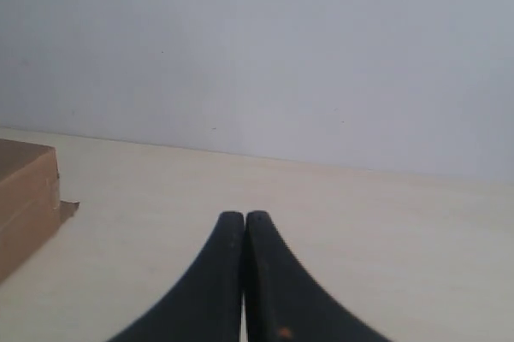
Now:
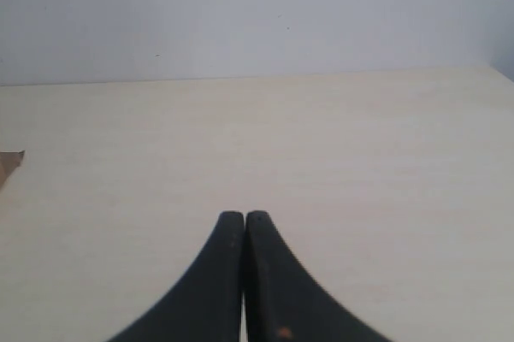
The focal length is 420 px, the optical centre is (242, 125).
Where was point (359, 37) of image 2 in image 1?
[412, 140]
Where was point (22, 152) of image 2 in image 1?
[77, 203]
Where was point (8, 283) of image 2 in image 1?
[47, 335]
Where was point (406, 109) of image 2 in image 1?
[456, 220]
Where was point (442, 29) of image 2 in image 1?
[497, 145]
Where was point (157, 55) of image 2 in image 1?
[214, 127]
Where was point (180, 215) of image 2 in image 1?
hidden
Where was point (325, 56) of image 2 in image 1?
[375, 153]
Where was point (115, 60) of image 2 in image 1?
[174, 126]
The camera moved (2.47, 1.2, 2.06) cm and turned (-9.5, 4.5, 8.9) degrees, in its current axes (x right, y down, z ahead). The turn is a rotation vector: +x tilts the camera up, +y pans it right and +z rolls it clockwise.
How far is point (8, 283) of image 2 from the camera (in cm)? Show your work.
Match in image 1: (47, 335)
Lens distortion: small
Without the rotation = (47, 335) rotated by (9.5, -4.5, -8.9) degrees = (50, 288)
Disparity in x = 50 - 8 = 42 px
Pixels from centre = 50 - 242 = -192 px
Depth = (focal length × move right - pixels from centre × move ahead) / disparity = (420 × 2.47 - (-192) × 2.06) / 42 = (1037.4 - (-395.52)) / 42 = 1432.92 / 42 = 34.1 cm
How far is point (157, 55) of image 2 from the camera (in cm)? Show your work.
Match in image 1: (214, 127)
Lens distortion: small
Without the rotation = (214, 127) rotated by (9.5, -4.5, -8.9) degrees = (175, 64)
Disparity in x = 175 - 157 = 18 px
Pixels from centre = 175 - 242 = -67 px
Depth = (focal length × move right - pixels from centre × move ahead) / disparity = (420 × 2.47 - (-67) × 2.06) / 18 = (1037.4 - (-138.02)) / 18 = 1175.42 / 18 = 65.3 cm
